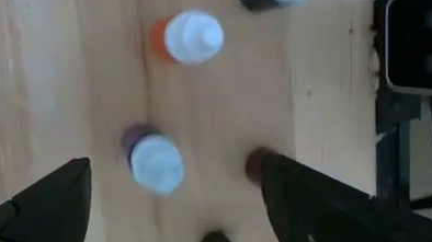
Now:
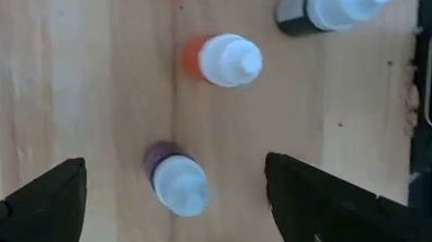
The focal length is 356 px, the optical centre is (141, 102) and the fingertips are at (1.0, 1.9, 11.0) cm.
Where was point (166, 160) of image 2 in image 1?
[142, 141]
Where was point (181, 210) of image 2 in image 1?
[158, 187]
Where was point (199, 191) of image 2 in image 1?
[175, 168]
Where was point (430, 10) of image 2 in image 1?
out of view
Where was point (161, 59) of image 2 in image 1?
[130, 43]
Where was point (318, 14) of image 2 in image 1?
out of view
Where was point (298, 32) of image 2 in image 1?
[261, 7]
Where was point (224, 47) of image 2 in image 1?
[186, 24]
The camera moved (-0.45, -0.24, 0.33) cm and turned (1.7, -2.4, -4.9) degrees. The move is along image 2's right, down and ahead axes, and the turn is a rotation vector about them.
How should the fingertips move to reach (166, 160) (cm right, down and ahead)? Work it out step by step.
In image 1: (142, 141)
Lens distortion: small
Without the rotation = (142, 141) rotated by (-1.7, 2.4, 4.9) degrees = (153, 152)
Disparity in x = 153 - 166 = -13 px
Pixels from centre = 153 - 141 = 12 px
Depth = (focal length · move right - pixels from centre · move ahead) / disparity = (356 · (-0.45) - 12 · 0.33) / (-13) = (-160.2 - 3.96) / (-13) = -164.16 / (-13) = 12.6 cm
Right of the camera = (x - centre x) · depth / focal length = (166 - 141) · 12.6 / 356 = 0.9 cm
Down from the camera = (y - centre y) · depth / focal length = (160 - 102) · 12.6 / 356 = 2.1 cm
Offset = (right, down, depth) - fingertips = (0.9, 2.1, 12.6) - (1.0, 1.9, 11.0) = (-0.1, 0.2, 1.6) cm
Is that point where the fingertips would close? maybe
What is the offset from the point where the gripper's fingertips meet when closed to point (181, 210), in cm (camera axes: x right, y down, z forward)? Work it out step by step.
In image 1: (158, 187)
Lens distortion: small
Without the rotation = (158, 187) rotated by (-1.7, 2.4, 4.9) degrees = (165, 200)
Disparity in x = 165 - 181 = -16 px
Pixels from centre = 165 - 141 = 24 px
Depth = (focal length · move right - pixels from centre · move ahead) / disparity = (356 · (-0.45) - 24 · 0.33) / (-16) = (-160.2 - 7.92) / (-16) = -168.12 / (-16) = 10.5 cm
Right of the camera = (x - centre x) · depth / focal length = (181 - 141) · 10.5 / 356 = 1.2 cm
Down from the camera = (y - centre y) · depth / focal length = (210 - 102) · 10.5 / 356 = 3.2 cm
Offset = (right, down, depth) - fingertips = (1.2, 3.2, 10.5) - (1.0, 1.9, 11.0) = (0.2, 1.3, -0.5) cm
Is that point where the fingertips would close? maybe
